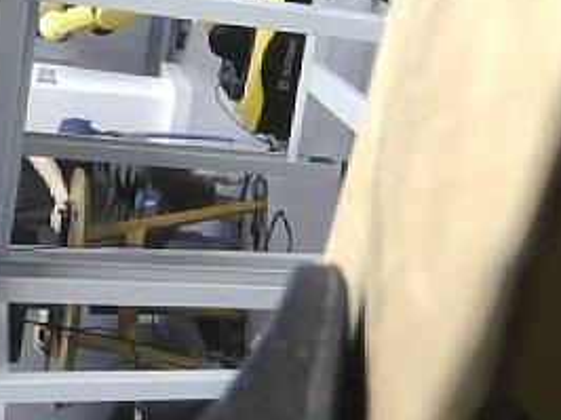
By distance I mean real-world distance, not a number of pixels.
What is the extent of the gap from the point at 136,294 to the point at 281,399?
2026mm

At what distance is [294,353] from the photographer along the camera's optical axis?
9.7 cm

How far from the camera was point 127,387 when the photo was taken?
1.995 m

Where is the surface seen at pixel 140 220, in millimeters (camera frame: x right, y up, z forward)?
(-470, -31, 3605)

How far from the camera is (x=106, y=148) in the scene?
317.5 centimetres

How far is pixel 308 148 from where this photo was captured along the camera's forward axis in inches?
126.40

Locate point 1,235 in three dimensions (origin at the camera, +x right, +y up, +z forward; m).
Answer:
(-0.510, -0.041, 1.996)

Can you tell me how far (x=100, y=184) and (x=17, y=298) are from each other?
5.570ft

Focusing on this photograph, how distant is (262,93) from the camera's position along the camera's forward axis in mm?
3431

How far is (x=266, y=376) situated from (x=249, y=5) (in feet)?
6.207

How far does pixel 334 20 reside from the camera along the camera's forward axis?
1.991 meters

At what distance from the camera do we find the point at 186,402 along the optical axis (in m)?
2.221

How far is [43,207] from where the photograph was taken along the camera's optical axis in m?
3.710

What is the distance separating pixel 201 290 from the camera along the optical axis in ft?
6.990

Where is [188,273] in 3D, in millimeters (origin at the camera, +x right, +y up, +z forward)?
(-189, -128, 2232)
